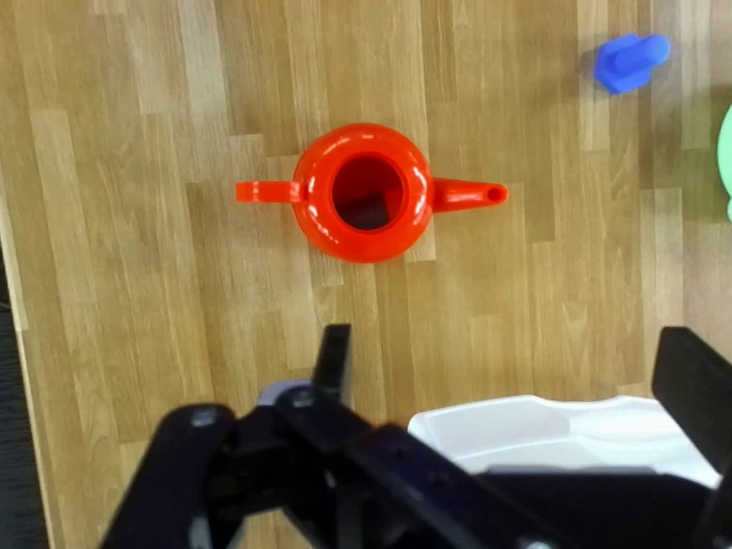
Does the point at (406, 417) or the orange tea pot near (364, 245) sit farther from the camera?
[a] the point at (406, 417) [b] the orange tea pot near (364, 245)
[a]
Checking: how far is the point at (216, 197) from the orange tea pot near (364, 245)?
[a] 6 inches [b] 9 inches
[a]
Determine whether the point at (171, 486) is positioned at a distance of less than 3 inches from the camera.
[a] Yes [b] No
[b]
